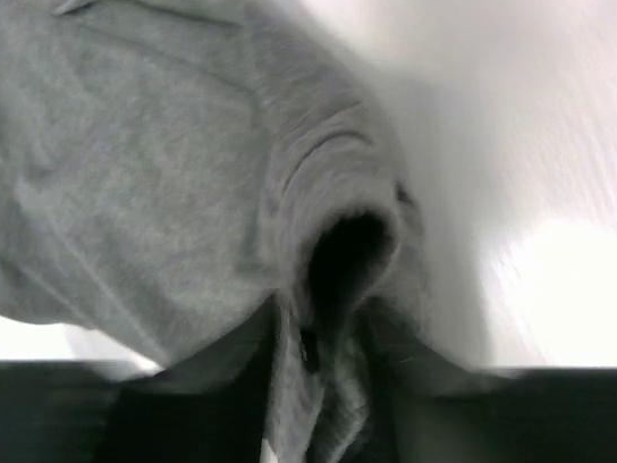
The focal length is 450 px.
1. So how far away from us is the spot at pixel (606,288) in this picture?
17 cm
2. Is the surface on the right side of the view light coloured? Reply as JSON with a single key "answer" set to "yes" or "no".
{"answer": "yes"}
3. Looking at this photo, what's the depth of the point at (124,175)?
27 cm
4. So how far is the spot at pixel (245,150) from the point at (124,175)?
10 cm
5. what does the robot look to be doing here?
It seems to be handling a piece of grey fabric, maybe to fold or pick it up.
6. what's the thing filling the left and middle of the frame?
a piece of grey fabric
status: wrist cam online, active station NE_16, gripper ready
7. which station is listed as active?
NE_16
